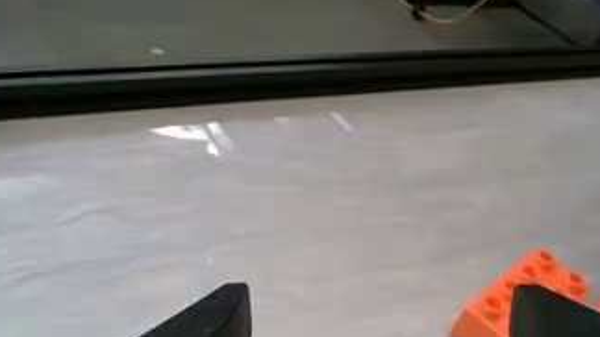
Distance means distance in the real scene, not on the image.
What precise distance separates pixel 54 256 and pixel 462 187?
0.225m

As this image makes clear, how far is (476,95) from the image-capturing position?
0.453 m

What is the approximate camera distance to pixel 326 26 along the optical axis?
7.306 feet

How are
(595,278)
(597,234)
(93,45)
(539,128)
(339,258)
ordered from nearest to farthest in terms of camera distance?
(339,258) < (595,278) < (597,234) < (539,128) < (93,45)

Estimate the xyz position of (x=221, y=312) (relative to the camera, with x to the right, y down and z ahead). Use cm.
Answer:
(-1.2, 2.2, 9.1)

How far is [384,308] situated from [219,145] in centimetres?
13.2

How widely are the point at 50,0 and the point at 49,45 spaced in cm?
28.1

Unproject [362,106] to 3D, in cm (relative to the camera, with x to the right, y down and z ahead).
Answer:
(4.1, -4.1, 40.3)

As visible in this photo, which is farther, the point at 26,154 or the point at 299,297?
the point at 26,154

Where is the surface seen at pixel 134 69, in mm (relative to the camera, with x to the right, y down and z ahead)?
(-95, -56, 351)

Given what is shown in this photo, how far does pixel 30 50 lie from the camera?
1.709m

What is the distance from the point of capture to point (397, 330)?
25.8 cm

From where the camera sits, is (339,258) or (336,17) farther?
(336,17)

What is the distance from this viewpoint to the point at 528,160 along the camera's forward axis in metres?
0.395

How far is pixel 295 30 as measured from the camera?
2.157 meters

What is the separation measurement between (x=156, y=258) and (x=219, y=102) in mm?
133

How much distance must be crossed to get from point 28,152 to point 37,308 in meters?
0.099

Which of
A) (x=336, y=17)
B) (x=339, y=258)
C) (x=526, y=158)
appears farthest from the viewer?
(x=336, y=17)

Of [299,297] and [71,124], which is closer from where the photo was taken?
[299,297]

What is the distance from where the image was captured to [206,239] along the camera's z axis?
0.279m

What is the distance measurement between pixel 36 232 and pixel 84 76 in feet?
0.352

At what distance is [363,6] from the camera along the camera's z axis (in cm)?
245.1

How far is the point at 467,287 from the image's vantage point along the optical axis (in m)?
0.288
